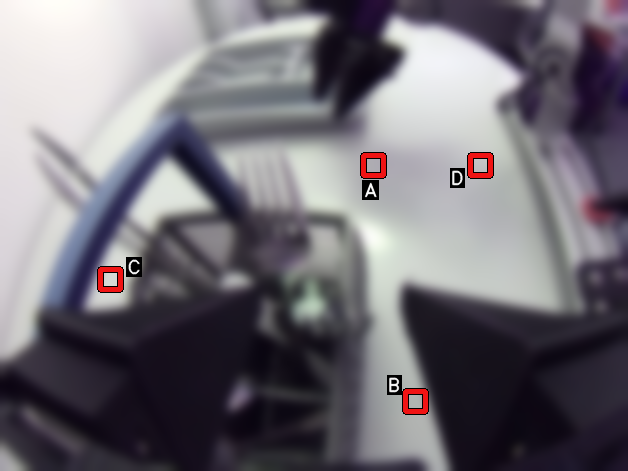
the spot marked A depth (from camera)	34.9cm
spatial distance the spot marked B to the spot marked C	39.6cm
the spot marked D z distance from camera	32.0cm
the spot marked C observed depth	34.1cm
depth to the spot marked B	21.3cm
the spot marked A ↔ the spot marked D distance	13.8cm
